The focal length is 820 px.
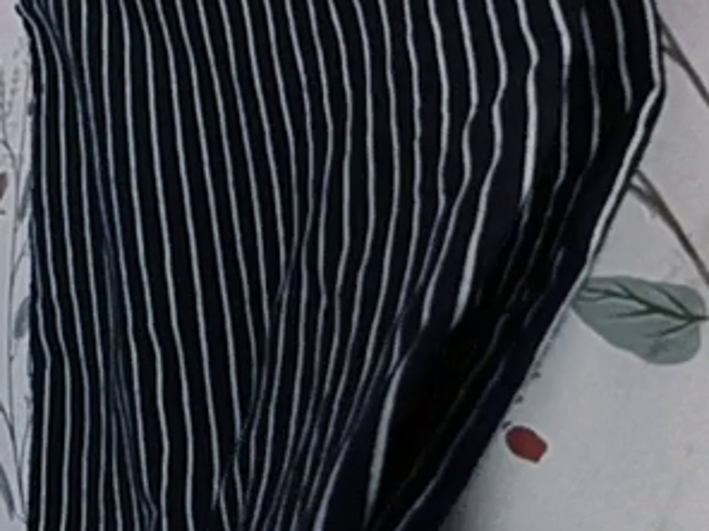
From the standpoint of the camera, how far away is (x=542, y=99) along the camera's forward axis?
0.143m

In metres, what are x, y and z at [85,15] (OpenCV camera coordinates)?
(-0.078, -0.076, 0.227)

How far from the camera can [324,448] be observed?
5.82 inches

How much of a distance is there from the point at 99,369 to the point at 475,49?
120 millimetres

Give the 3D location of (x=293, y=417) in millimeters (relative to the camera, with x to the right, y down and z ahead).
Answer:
(-12, 30, 159)

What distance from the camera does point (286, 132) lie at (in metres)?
0.181

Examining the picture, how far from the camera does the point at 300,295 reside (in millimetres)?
168

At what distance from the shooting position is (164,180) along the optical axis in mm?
197

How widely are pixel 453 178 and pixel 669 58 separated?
47 mm

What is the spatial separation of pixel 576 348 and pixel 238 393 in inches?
2.88

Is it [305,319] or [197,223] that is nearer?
[305,319]

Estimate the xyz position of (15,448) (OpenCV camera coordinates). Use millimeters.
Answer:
(-104, 56, 232)

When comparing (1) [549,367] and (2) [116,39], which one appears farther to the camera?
(2) [116,39]

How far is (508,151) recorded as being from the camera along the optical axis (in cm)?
14.3

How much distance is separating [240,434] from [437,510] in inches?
1.90

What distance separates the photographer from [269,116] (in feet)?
0.607

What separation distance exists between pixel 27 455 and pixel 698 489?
18.9cm

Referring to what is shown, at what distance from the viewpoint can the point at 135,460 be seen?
18.5 centimetres

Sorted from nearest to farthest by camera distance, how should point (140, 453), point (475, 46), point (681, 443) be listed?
point (681, 443) < point (475, 46) < point (140, 453)

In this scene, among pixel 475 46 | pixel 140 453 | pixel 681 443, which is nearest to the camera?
pixel 681 443

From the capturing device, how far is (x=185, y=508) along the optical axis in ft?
0.568

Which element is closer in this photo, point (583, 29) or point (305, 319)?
point (583, 29)

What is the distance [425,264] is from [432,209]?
0.011 metres
